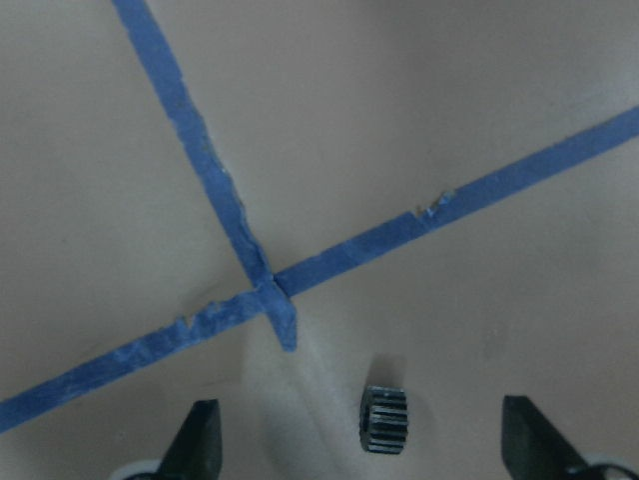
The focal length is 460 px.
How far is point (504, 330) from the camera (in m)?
0.17
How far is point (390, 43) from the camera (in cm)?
14.8
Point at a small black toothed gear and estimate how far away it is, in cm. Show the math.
Position in the image: (384, 409)
Edges: (360, 420), (407, 420)
Size in the image = 407 − 360 = 47 px
Physical size ≈ 1.6 cm
Distance = focal length × physical size / size in the image = 460 × 1.6 / 47 = 15.7 cm
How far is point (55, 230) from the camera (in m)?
0.15
